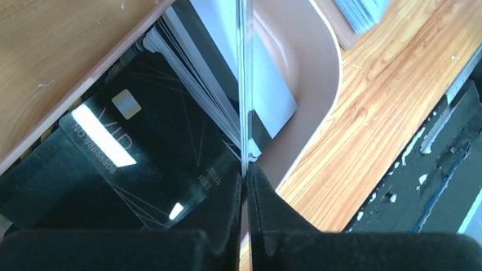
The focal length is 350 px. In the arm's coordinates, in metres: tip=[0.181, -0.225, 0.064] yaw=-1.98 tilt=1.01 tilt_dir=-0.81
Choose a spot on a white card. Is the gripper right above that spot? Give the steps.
White card: pixel (219, 10)
Spot straight below the gripper: (216, 161)
Offset right in the image ≈ 0.004 m
Offset up in the image ≈ 0.078 m
Image right, in the arm's axes = (cos(yaw), sin(yaw)) = (cos(-1.98), sin(-1.98)) = (-0.398, -0.917)
Image up, in the arm's axes = (-sin(yaw), cos(yaw)) = (0.917, -0.398)
Move = offset right * image right + offset up * image up = 0.004 * (-0.398, -0.917) + 0.078 * (0.917, -0.398) = (0.070, -0.035) m
New position = tip + move = (0.181, -0.225) + (0.070, -0.035) = (0.251, -0.260) m
Distance to move = sqrt(0.070^2 + (-0.035)^2) = 0.078 m
Lined up (within 0.02 m)? 0.078 >= 0.02, so no
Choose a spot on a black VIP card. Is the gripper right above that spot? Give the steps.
Black VIP card: pixel (118, 144)
Spot straight below the gripper: (216, 161)
Offset right in the image ≈ -0.047 m
Offset up in the image ≈ 0.008 m
Image right, in the arm's axes = (cos(yaw), sin(yaw)) = (cos(-1.98), sin(-1.98)) = (-0.398, -0.917)
Image up, in the arm's axes = (-sin(yaw), cos(yaw)) = (0.917, -0.398)
Move = offset right * image right + offset up * image up = -0.047 * (-0.398, -0.917) + 0.008 * (0.917, -0.398) = (0.026, 0.040) m
New position = tip + move = (0.181, -0.225) + (0.026, 0.040) = (0.207, -0.185) m
Distance to move = sqrt(0.026^2 + 0.040^2) = 0.048 m
Lined up (within 0.02 m)? 0.048 >= 0.02, so no
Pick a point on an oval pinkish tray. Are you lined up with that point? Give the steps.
Oval pinkish tray: pixel (322, 46)
Spot straight below the gripper: (216, 161)
Offset right in the image ≈ 0.063 m
Offset up in the image ≈ 0.064 m
Image right, in the arm's axes = (cos(yaw), sin(yaw)) = (cos(-1.98), sin(-1.98)) = (-0.398, -0.917)
Image up, in the arm's axes = (-sin(yaw), cos(yaw)) = (0.917, -0.398)
Move = offset right * image right + offset up * image up = 0.063 * (-0.398, -0.917) + 0.064 * (0.917, -0.398) = (0.034, -0.083) m
New position = tip + move = (0.181, -0.225) + (0.034, -0.083) = (0.215, -0.308) m
Distance to move = sqrt(0.034^2 + (-0.083)^2) = 0.090 m
Lined up (within 0.02 m)? 0.090 >= 0.02, so no
